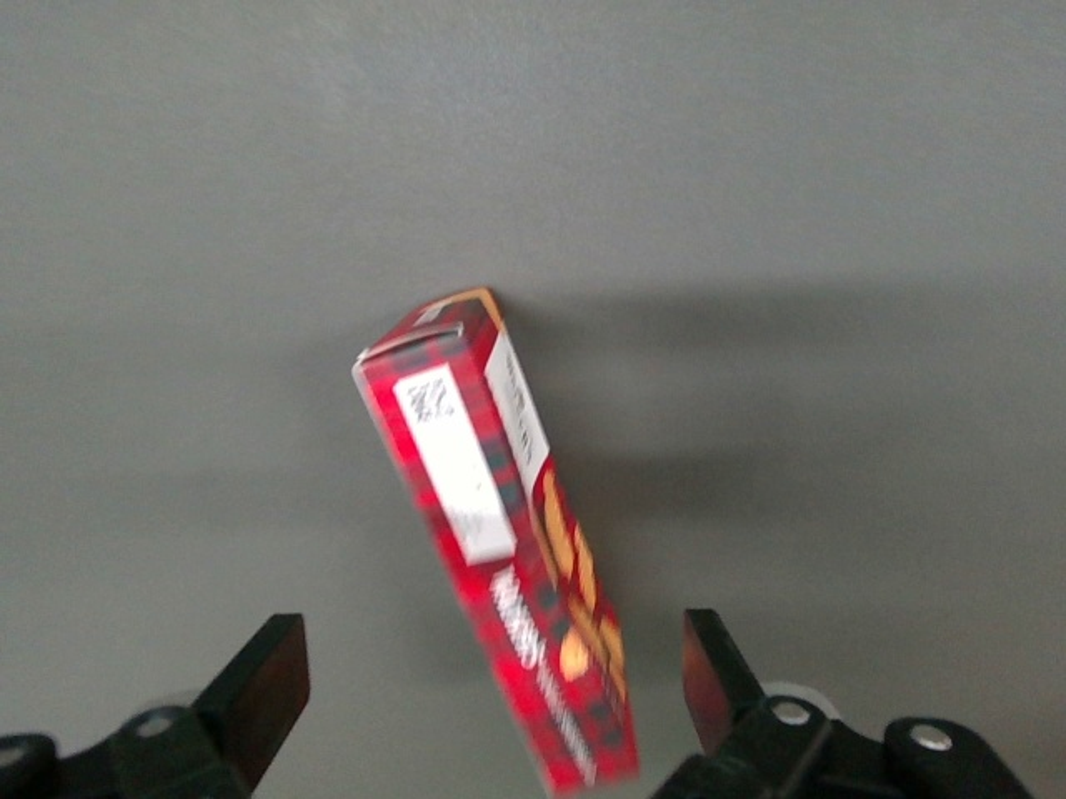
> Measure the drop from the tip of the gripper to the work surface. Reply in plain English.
The drop is 177 mm.
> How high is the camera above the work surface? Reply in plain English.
The camera is at 313 mm.
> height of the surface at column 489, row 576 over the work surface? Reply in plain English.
Its height is 106 mm.
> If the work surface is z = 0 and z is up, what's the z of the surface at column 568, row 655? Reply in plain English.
Its height is 102 mm.
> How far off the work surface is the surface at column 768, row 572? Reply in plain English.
It's 0 mm up.
